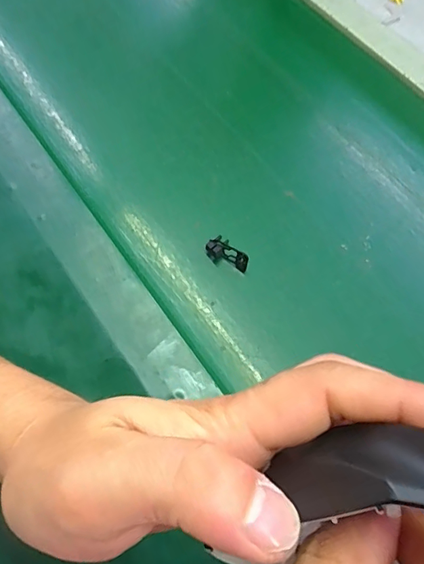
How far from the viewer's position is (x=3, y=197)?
0.430 metres

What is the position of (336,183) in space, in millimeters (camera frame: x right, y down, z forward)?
(128, -102, 465)

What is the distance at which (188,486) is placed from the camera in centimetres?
12.0

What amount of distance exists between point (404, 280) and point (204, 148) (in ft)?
0.793

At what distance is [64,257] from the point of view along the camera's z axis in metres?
0.410

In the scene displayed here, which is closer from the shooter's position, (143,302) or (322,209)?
(143,302)

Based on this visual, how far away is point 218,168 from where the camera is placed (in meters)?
0.470

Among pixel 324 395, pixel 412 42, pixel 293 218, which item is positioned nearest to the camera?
pixel 324 395

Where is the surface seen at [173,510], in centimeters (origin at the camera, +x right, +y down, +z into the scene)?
(-1.1, 6.2, 12.1)

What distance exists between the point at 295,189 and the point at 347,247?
8.0cm

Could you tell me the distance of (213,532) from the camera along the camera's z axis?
0.120 m

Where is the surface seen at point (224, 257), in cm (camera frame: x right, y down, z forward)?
(1.2, -2.3, 42.0)

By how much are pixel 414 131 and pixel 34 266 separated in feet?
1.383

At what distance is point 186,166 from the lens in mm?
467

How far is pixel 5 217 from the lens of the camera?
0.422m

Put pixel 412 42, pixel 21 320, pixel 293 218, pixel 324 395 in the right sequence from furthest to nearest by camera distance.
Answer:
pixel 412 42
pixel 293 218
pixel 21 320
pixel 324 395

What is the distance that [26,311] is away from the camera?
39.1 cm

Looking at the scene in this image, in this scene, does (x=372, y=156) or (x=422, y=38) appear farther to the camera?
(x=422, y=38)

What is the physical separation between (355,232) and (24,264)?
0.314m

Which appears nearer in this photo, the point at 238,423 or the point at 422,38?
the point at 238,423

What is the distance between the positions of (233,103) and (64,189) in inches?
8.23

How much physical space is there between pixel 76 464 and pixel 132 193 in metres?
0.355

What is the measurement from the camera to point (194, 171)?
0.466 m
